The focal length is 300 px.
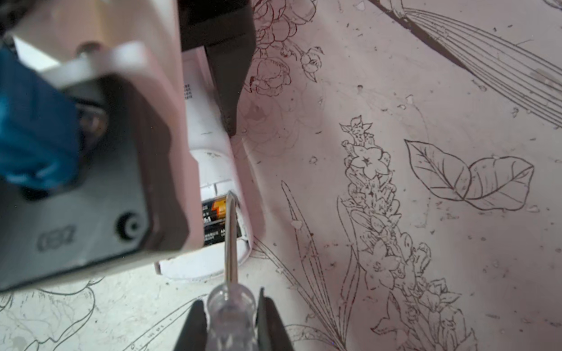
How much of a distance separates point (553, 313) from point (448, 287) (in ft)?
0.151

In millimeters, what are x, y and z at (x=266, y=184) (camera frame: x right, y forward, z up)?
(-10, 183, -4)

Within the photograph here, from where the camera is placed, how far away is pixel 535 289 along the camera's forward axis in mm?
179

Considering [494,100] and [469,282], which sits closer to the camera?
[469,282]

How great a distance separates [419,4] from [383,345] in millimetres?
199

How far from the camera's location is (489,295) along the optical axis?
0.581ft

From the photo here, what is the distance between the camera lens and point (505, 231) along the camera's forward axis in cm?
18.5

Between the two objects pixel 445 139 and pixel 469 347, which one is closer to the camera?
pixel 469 347

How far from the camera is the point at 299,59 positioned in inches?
8.00

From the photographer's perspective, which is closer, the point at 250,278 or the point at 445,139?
the point at 250,278

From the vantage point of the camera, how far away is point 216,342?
0.252 ft

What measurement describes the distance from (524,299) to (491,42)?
0.140m

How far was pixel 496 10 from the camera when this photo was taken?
21.8cm

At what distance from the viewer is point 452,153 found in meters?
0.194

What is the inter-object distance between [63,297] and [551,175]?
10.92 inches

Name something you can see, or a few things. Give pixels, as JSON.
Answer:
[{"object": "clear-handled screwdriver", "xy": [229, 348]}]

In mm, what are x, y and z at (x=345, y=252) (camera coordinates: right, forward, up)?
(33, 177, -38)

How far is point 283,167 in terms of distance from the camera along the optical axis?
0.186 meters
